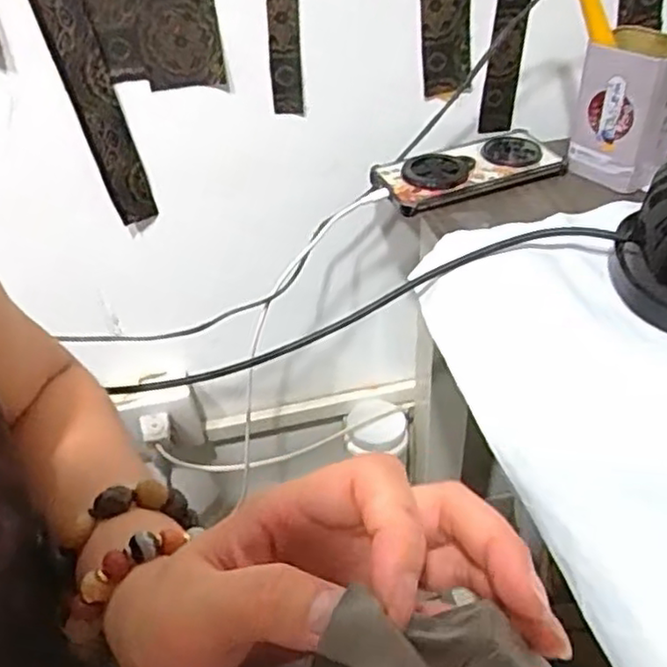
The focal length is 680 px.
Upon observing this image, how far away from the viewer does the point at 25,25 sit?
0.53 m

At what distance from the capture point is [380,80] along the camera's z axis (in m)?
0.60

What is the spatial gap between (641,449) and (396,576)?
263 millimetres

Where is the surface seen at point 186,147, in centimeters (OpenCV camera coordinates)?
(-13.1, -16.6, 61.6)

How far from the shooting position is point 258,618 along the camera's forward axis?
18.4 cm

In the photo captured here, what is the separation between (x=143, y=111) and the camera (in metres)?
0.59

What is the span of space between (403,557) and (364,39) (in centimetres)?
50.5

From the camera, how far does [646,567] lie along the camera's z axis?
0.34 m

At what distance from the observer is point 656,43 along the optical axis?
0.55 m

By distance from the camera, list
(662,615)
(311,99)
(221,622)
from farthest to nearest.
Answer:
(311,99) > (662,615) > (221,622)

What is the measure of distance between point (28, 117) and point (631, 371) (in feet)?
1.65

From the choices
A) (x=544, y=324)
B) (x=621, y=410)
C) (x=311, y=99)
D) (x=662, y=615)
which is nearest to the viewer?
(x=662, y=615)

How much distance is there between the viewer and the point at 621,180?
58.4cm

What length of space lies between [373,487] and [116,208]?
0.49m

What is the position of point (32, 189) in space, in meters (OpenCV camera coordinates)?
(-0.266, -0.127, 0.613)

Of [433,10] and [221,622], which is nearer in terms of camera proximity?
[221,622]

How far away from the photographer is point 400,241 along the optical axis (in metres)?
0.72

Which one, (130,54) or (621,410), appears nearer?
(621,410)

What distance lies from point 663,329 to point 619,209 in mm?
151

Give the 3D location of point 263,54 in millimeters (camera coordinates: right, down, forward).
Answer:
(-59, -235, 582)

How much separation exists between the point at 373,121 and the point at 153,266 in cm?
25.3

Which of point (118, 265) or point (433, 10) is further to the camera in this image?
point (118, 265)

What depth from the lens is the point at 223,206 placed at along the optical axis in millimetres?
656
